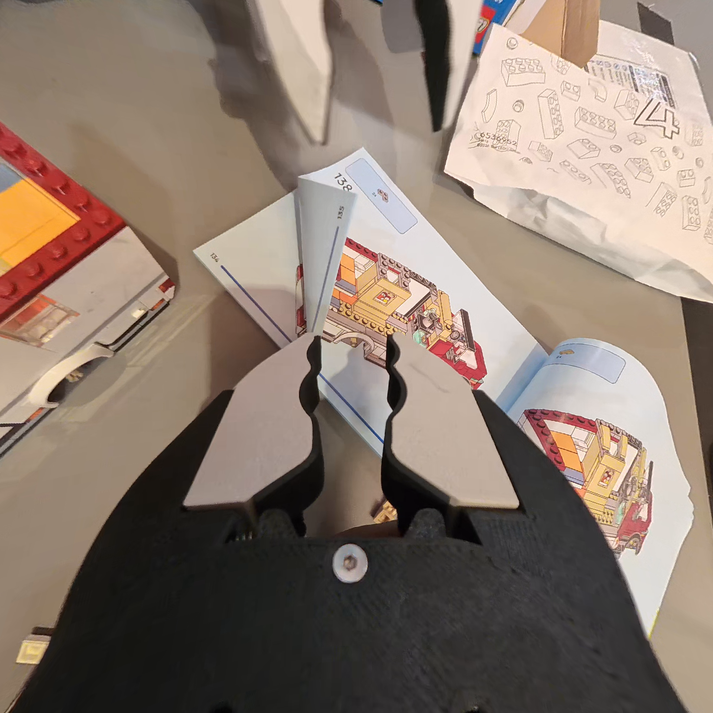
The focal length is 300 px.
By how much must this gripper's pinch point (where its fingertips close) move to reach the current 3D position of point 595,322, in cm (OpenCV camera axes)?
(17.7, -1.6, 7.6)

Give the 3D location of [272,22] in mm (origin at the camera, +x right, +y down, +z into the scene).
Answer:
(-27, -106, 95)

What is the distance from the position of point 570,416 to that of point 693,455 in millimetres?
166

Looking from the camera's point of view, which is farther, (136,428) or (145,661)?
(136,428)

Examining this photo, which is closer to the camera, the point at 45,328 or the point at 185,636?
the point at 185,636

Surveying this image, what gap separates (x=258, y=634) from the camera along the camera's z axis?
4.2cm

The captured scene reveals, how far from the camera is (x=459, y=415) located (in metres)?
0.08

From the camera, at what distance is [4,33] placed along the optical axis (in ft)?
0.51

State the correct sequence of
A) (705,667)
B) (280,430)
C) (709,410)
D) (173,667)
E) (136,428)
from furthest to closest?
(709,410) > (705,667) > (136,428) > (280,430) > (173,667)

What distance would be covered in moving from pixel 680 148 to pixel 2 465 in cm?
41.7

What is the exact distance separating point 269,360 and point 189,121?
0.16 metres

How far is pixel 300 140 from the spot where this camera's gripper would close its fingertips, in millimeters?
138

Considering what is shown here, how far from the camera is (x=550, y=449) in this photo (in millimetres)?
142

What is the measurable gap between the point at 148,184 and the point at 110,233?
8.9cm

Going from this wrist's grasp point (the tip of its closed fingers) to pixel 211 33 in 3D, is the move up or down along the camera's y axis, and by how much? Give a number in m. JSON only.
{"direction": "up", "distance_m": 0.191}

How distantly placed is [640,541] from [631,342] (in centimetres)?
13.6

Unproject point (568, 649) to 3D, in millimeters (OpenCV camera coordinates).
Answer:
(29, 40, 41)

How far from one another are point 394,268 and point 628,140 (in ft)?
0.60

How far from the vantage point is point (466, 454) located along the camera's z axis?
0.07 metres

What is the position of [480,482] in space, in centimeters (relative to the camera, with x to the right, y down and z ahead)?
(2.8, 2.8, 6.7)

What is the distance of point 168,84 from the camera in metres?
0.17

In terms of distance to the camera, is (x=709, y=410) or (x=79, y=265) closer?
(x=79, y=265)

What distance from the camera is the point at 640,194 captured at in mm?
192

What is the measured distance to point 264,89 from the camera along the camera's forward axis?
0.19 metres

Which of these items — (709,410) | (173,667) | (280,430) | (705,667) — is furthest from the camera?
(709,410)

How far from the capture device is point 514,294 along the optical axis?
0.678ft

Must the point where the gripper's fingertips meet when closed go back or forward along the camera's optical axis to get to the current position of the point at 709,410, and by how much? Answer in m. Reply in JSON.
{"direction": "forward", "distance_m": 0.089}
